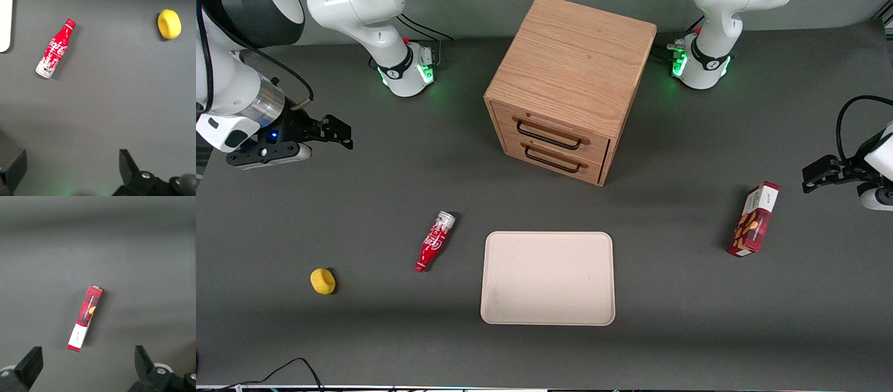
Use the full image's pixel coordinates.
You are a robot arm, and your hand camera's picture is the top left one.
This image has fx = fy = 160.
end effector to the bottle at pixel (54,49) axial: 0.324 m
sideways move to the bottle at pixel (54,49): left: 0.068 m
